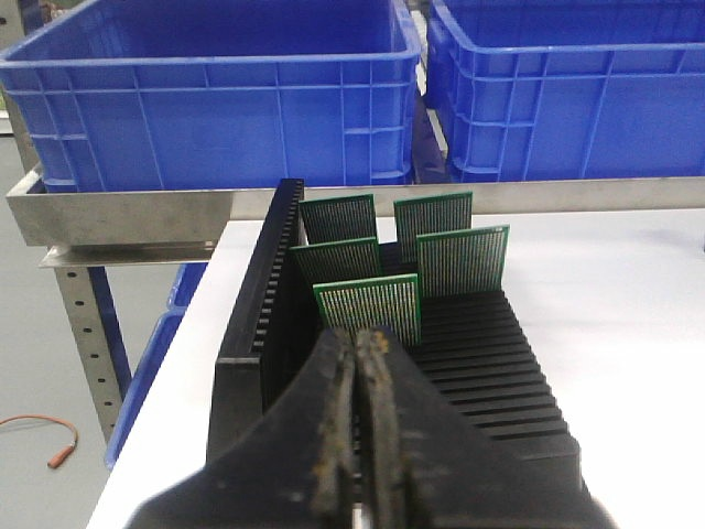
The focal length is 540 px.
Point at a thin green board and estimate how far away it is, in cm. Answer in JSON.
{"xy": [436, 214], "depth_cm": 40.6}
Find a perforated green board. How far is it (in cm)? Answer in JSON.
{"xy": [461, 261], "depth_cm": 37.2}
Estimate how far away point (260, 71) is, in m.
0.52
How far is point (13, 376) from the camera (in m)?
1.49
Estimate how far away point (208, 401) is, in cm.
36.1
